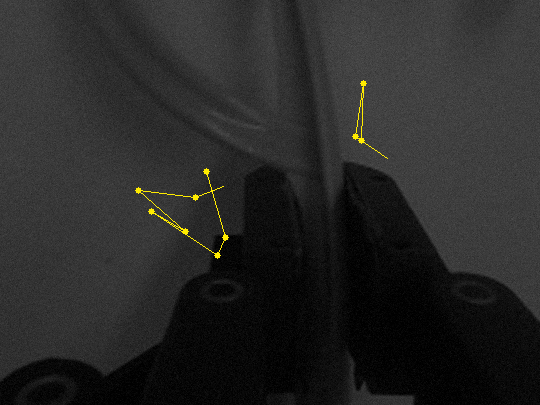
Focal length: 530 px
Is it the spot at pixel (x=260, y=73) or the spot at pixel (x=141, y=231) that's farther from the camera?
The spot at pixel (x=260, y=73).
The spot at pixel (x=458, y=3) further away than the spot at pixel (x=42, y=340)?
Yes.
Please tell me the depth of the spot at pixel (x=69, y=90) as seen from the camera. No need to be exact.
Approximately 11 centimeters.
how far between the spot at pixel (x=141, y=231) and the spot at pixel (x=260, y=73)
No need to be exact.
Approximately 5 centimeters.
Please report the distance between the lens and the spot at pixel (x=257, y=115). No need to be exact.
Approximately 10 centimeters.
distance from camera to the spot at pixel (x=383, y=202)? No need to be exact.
Approximately 9 centimeters.
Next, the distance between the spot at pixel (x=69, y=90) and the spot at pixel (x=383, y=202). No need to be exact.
Approximately 7 centimeters.
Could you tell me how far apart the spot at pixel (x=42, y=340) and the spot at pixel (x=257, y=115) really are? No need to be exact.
Approximately 6 centimeters.
